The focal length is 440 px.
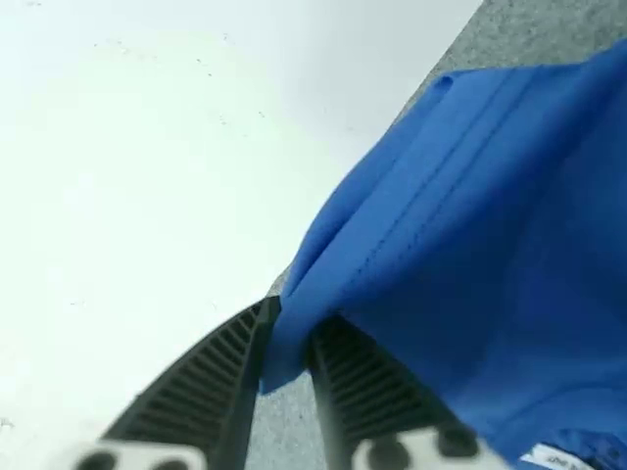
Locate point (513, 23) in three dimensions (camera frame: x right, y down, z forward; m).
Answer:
(0.170, -0.179, 0.374)

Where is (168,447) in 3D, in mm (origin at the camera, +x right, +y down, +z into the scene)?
(-25, 36, 76)

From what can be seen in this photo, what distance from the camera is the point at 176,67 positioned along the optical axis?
0.312 metres

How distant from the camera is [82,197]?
0.333 meters

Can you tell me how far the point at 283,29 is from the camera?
13.06 inches

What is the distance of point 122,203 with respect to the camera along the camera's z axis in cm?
35.0

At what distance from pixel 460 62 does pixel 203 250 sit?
29.2 cm

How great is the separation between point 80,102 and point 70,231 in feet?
0.331

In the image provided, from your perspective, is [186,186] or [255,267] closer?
[186,186]

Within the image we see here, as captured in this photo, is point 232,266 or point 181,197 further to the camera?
point 232,266

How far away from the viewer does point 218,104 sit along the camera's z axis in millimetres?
341

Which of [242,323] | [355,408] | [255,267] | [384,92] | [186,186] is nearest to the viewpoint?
[355,408]

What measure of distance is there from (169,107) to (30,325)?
0.724 feet

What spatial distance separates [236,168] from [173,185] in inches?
2.15

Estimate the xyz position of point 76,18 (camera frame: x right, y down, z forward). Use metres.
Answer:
(-0.147, -0.136, 0.276)

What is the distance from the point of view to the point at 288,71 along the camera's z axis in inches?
13.92

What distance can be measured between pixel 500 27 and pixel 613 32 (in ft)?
0.300

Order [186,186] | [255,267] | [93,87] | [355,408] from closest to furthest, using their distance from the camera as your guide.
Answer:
[355,408]
[93,87]
[186,186]
[255,267]

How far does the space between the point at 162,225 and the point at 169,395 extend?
1.011 feet

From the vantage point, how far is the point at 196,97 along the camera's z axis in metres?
0.330

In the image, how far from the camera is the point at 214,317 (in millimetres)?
480

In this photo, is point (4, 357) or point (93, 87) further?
point (4, 357)

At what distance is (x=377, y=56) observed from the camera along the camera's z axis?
0.388m
